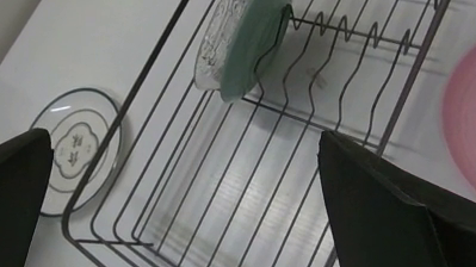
To grasp the small teal-blue plate at (269,30), the jaws have to slide right.
To reach the rack at (331,24), the hand has to go right.
In the pointing direction, the distance still to close between the jaws and the rack at (331,24) is 12.3 inches.
